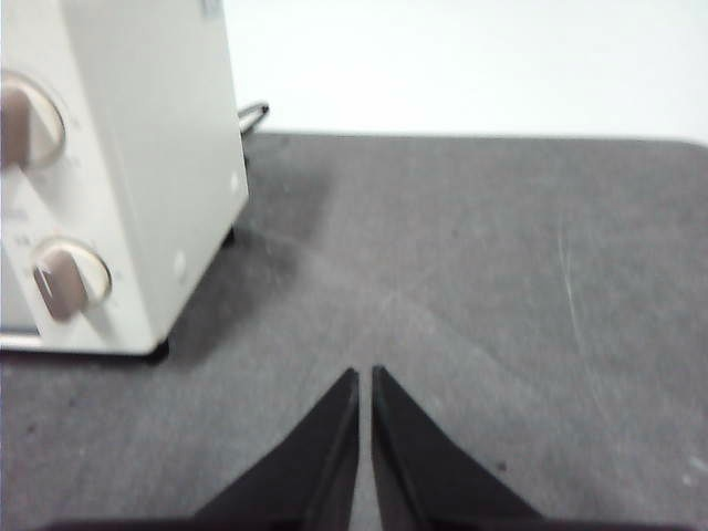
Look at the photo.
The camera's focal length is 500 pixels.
the surface at <20, 66> observed depth - 19.6 cm
the surface at <586, 117> vs the oven located at <144, 166> depth delta - 42.5 cm
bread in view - nope
distance from camera to the surface at <162, 294> - 27.3 cm
